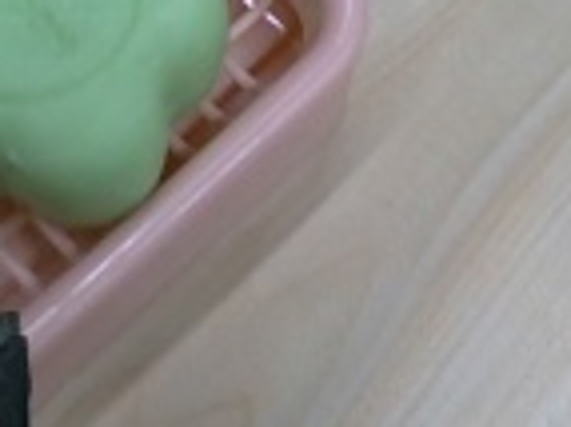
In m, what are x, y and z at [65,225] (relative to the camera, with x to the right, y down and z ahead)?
(-0.041, 0.002, 0.161)

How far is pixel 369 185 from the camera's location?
193mm

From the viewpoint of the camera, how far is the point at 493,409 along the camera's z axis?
18.3 centimetres

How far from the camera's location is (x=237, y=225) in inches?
7.34

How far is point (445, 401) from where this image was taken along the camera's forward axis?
18.2cm

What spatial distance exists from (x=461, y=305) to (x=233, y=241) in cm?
5.1

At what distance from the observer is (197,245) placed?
0.168m

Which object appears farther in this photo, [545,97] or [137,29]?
[545,97]

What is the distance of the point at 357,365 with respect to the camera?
18.2 centimetres

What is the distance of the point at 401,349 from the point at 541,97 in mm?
67

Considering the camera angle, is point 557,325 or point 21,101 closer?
point 21,101

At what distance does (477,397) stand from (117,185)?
0.091 meters

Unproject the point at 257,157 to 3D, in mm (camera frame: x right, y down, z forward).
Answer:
(-5, -10, 160)

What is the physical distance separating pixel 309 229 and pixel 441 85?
0.150 ft

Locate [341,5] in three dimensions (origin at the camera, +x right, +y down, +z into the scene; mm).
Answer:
(10, -39, 170)

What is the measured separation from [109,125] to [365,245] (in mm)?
72

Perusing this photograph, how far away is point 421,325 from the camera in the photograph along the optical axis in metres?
0.186

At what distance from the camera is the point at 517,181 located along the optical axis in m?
0.198

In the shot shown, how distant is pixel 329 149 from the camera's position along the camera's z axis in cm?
19.5

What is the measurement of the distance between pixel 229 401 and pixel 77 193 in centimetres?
6.0
